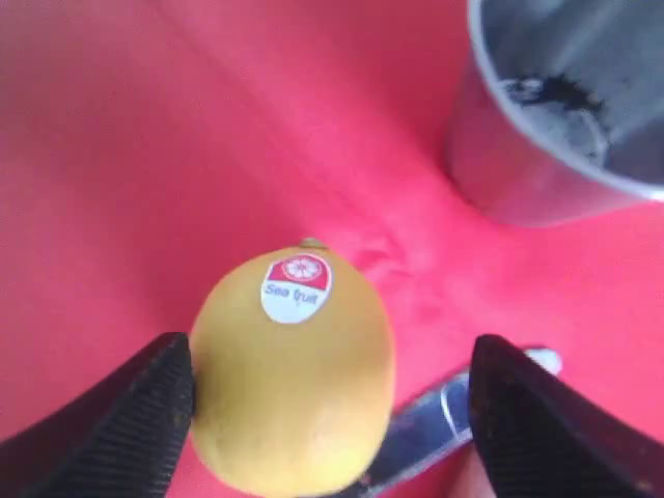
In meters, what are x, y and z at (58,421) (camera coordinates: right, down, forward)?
(-0.042, 0.030, 0.079)

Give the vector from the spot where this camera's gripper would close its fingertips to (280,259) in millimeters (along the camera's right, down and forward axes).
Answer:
(-15, -25, 16)

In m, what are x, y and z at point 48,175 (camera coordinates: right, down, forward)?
(-0.102, -0.019, 0.187)

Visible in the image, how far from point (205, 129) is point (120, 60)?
0.043 metres

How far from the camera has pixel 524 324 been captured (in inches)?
6.77

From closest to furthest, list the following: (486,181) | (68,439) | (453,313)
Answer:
(68,439) < (486,181) < (453,313)

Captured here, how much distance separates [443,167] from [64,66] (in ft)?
0.482

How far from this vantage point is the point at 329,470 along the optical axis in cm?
11.4

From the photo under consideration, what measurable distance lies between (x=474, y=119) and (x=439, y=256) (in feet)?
0.201

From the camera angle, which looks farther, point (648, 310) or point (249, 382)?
point (648, 310)

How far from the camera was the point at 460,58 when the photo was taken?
193mm

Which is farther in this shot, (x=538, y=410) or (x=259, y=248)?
(x=259, y=248)

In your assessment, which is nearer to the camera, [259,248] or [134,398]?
[134,398]

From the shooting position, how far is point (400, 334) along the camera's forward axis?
0.564 ft

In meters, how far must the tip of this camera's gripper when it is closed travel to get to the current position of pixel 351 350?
0.006

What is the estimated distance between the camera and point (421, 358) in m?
0.170

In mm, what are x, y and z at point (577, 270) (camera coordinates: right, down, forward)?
(84, 14, 175)

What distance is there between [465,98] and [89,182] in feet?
0.439

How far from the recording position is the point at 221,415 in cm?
11.7

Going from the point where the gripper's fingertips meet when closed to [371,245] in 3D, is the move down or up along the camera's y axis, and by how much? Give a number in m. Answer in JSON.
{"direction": "up", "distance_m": 0.028}

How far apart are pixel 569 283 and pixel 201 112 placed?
0.471 feet

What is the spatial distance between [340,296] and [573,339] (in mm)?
90

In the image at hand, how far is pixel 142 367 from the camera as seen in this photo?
0.316 ft

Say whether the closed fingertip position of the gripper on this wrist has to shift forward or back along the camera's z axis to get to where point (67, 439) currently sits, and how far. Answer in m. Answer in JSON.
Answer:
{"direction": "back", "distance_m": 0.046}

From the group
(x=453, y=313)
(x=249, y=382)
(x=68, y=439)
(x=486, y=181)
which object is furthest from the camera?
(x=453, y=313)

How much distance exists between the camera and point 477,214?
180 mm

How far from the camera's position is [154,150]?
188 mm
